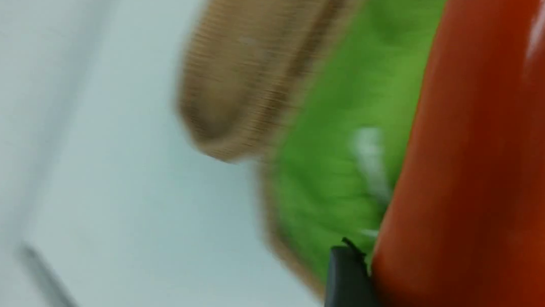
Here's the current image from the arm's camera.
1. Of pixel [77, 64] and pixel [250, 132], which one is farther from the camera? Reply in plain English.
Seen from the camera, of pixel [250, 132] and pixel [77, 64] the further one is pixel [77, 64].
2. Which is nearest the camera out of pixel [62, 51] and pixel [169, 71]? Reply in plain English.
From the camera's viewpoint, the closer of pixel [62, 51] and pixel [169, 71] is pixel [169, 71].
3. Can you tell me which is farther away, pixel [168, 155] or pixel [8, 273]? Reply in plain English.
Between pixel [8, 273] and pixel [168, 155], the one that lies farther from the camera is pixel [8, 273].
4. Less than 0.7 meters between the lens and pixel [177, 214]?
yes
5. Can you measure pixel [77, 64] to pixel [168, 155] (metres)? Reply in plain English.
The vector from pixel [77, 64] to pixel [168, 155] has a length of 0.217 meters.
